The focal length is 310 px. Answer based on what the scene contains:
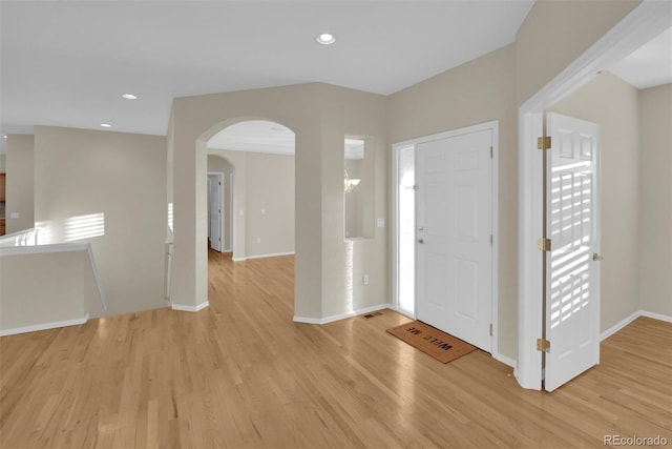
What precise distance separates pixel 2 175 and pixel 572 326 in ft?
35.7

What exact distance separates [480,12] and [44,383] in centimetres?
415

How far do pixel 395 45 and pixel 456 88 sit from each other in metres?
0.79

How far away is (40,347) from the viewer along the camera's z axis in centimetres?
295

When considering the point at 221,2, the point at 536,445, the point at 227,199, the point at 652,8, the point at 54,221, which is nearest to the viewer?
the point at 652,8

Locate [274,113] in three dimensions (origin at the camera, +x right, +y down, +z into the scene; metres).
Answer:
(-0.71, -1.29, 3.61)

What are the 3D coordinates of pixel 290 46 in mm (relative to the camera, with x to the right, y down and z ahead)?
(-388, -1507, 2650)

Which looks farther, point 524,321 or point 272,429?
point 524,321

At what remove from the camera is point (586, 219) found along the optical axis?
95.4 inches

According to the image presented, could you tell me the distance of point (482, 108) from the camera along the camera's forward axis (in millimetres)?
2801

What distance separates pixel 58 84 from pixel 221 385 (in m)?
3.81

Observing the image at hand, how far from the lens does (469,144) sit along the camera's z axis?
9.61 ft

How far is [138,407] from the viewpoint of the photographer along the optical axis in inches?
81.1

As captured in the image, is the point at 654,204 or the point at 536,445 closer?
the point at 536,445

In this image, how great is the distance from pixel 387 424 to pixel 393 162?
9.08 ft

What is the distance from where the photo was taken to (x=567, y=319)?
2.31 meters

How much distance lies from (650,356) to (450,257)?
185 centimetres

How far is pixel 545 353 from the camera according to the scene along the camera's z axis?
227 cm

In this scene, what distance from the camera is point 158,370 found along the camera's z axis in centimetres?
254

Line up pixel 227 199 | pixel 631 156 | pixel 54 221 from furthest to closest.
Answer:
pixel 227 199, pixel 54 221, pixel 631 156

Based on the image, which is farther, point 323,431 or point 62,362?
point 62,362

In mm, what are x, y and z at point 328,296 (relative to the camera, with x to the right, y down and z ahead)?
(-90, 816, 3566)

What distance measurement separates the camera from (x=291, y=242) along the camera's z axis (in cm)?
818
